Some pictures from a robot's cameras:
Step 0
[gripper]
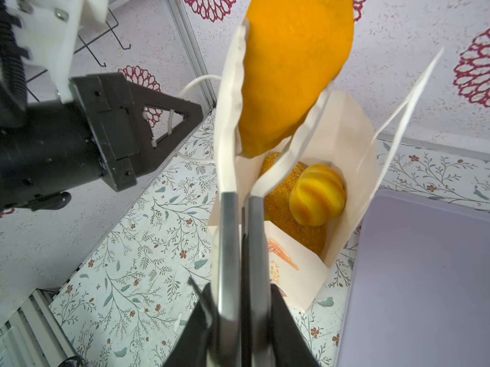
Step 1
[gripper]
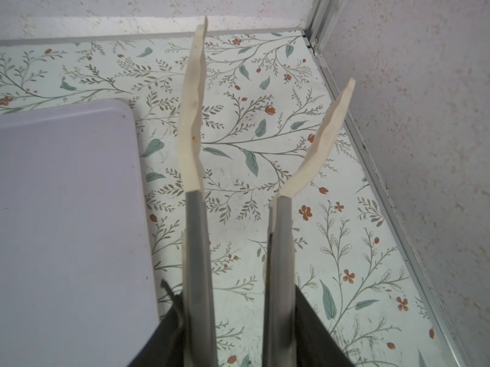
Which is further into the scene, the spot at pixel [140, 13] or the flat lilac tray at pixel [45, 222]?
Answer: spot at pixel [140, 13]
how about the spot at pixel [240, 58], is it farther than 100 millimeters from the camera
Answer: Yes.
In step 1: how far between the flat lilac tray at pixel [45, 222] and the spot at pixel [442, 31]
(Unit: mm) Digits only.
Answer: 483
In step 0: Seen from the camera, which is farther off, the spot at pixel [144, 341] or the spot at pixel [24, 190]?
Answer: spot at pixel [144, 341]
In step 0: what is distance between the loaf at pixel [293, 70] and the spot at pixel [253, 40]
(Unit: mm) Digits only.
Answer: 27
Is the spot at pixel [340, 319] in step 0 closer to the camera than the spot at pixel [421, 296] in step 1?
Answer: No.
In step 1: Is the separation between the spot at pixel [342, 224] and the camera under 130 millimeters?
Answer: No.
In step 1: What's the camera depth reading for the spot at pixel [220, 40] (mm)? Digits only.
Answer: 353
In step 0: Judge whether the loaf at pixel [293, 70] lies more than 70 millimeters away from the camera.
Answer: Yes.
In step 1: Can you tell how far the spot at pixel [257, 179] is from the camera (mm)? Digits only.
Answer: 266
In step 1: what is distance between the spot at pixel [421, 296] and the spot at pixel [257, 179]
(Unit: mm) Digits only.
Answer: 232
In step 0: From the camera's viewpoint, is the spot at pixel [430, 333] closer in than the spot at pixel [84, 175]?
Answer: No.
